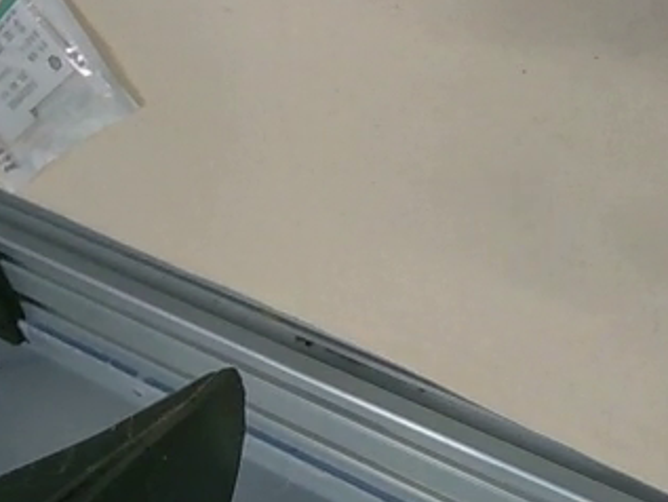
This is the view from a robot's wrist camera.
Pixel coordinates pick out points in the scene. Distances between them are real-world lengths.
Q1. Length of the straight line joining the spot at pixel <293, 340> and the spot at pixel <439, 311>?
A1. 9.7cm.

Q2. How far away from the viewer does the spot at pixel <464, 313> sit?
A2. 25.9cm.

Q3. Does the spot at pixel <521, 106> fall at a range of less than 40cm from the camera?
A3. Yes.

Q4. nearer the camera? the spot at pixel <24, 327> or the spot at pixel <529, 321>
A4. The spot at pixel <529, 321>.

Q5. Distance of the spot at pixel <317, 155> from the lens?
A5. 26.0cm.

